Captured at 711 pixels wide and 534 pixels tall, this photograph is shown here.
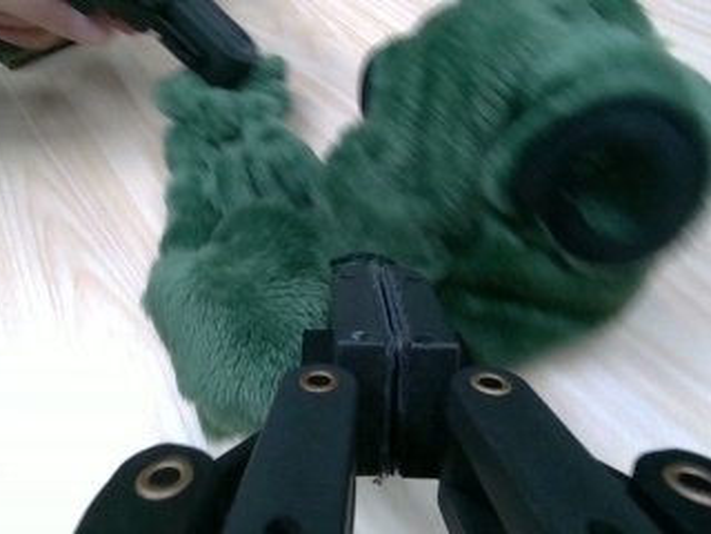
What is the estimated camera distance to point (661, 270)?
191mm

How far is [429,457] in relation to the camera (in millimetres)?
81

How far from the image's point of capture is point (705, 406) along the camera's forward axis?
16.3 cm

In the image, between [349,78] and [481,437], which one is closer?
[481,437]

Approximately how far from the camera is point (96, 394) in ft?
0.577

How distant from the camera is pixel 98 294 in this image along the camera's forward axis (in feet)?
0.657

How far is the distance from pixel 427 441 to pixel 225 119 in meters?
0.173

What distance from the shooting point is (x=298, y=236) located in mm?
161

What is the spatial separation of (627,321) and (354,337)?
0.463ft

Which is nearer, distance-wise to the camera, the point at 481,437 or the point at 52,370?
the point at 481,437

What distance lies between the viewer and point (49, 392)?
17.7cm

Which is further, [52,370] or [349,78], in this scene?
[349,78]

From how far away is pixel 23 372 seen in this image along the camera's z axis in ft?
0.598

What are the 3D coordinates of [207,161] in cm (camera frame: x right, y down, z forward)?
(-6.3, -4.5, 20.2)

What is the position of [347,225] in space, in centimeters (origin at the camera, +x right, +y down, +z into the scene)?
(-0.3, -1.3, 15.0)

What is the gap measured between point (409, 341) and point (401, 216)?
55 millimetres

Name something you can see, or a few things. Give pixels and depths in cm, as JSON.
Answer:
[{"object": "fabric", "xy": [269, 223], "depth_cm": 16.8}]

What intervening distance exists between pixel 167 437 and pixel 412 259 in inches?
4.27
